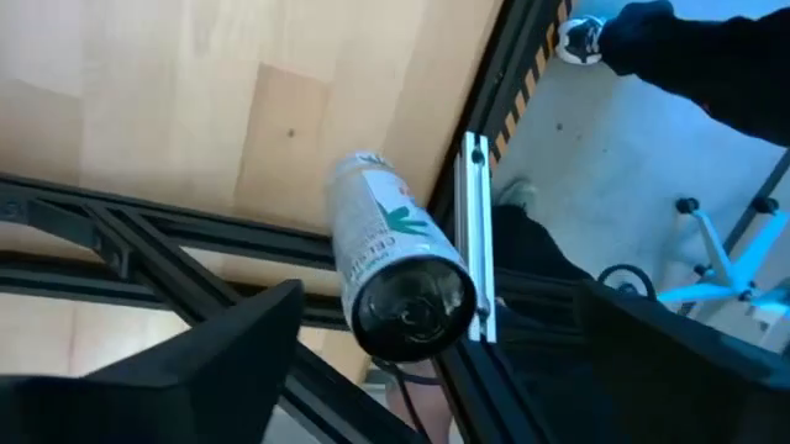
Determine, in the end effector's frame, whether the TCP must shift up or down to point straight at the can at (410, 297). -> Down.
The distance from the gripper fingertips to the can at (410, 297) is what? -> Approximately 2.9 in.
